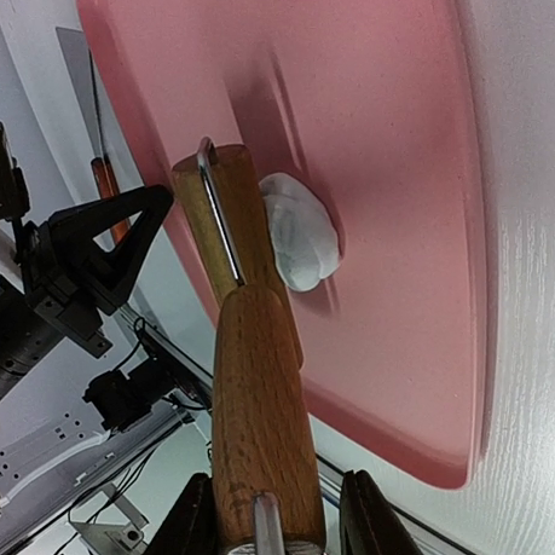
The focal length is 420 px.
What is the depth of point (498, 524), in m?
0.20
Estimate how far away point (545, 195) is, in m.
0.09
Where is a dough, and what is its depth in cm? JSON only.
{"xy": [301, 232], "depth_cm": 15.3}
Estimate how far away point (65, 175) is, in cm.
51.8
